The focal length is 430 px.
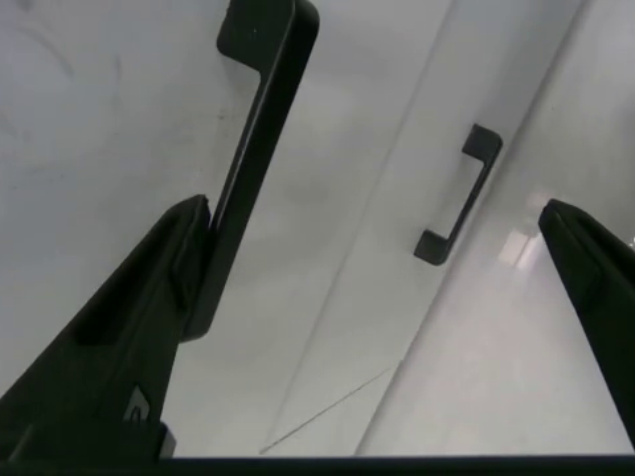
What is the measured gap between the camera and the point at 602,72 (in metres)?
0.387

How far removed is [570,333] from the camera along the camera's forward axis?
415 mm

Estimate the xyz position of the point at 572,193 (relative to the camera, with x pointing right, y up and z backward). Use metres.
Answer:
(0.249, 0.043, -0.405)

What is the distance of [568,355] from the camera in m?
0.415

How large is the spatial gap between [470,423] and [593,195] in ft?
0.914

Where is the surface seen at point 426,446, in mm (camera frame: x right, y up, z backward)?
(130, -248, -501)

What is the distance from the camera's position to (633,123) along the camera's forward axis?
37.7 cm

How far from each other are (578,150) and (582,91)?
57 millimetres

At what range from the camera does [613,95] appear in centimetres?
38.3

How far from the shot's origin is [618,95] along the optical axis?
38.1 cm

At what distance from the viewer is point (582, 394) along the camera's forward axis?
0.408 m

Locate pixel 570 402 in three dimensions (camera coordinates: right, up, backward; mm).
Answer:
(256, -167, -414)

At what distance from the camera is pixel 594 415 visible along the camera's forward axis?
0.404m

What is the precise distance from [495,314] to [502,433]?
129mm

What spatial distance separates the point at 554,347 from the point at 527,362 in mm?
35

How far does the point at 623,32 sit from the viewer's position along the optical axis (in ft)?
1.227
